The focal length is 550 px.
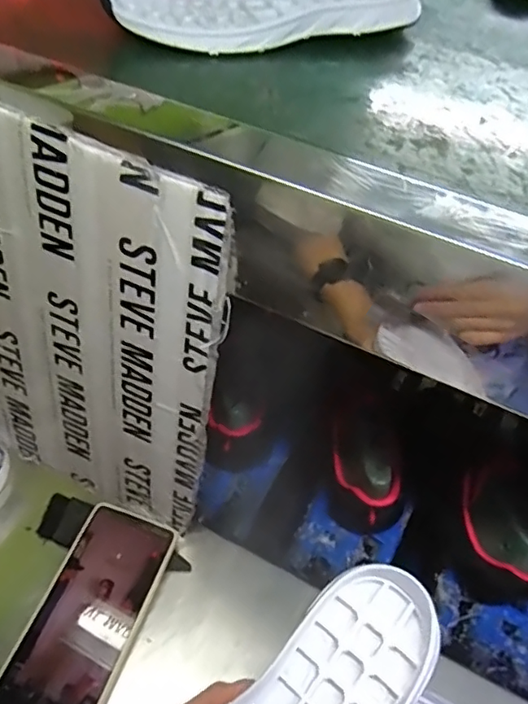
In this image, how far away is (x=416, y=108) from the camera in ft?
1.169

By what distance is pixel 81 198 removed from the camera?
326 mm

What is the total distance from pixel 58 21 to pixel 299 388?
1.428ft

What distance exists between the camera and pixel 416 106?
1.182 ft

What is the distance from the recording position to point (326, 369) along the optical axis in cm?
62.7

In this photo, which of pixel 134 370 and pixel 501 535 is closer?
pixel 134 370

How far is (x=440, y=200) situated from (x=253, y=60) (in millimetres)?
200

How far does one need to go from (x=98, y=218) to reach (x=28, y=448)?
0.302 m

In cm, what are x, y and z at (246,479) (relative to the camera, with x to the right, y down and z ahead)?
(-1.8, 13.7, 59.2)

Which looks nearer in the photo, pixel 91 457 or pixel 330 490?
pixel 91 457

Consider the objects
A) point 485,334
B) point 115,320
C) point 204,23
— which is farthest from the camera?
point 485,334

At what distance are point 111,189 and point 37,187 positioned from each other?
5.7 centimetres

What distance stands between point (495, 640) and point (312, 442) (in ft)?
0.827

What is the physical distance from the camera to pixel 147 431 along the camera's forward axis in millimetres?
427

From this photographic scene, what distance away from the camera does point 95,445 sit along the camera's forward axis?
475 millimetres

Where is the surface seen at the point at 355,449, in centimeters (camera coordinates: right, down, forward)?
(8.7, 9.3, 52.5)

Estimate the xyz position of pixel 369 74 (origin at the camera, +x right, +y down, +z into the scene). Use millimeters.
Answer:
(75, -197, 394)

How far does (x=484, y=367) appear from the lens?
27.87 inches

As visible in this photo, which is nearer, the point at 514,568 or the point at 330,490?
the point at 514,568

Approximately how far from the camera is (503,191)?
29.6 centimetres

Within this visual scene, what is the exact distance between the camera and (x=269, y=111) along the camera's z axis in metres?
0.337

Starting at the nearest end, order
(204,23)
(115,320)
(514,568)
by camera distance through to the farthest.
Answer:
(115,320) → (204,23) → (514,568)

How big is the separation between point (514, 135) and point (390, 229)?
1.152 feet
